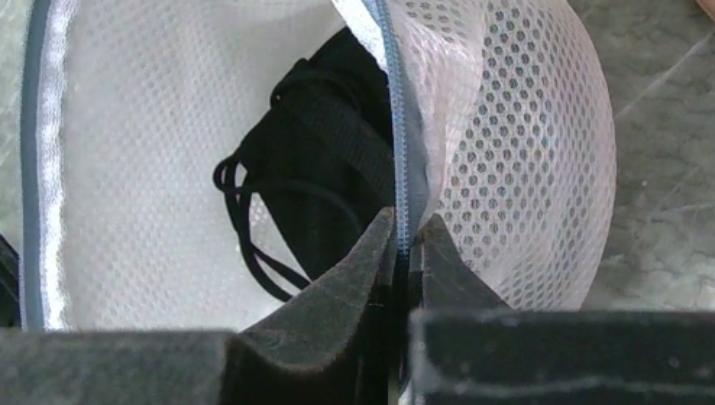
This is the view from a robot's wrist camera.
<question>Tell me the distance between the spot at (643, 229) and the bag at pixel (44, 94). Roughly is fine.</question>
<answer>0.20 m</answer>
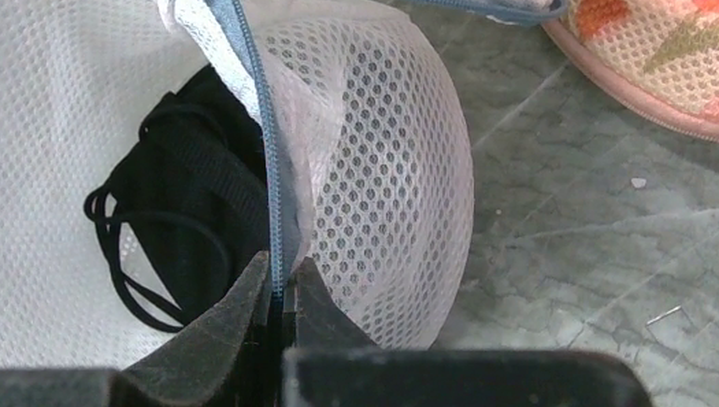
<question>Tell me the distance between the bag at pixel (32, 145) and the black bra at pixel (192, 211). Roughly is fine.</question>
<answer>0.06 m</answer>
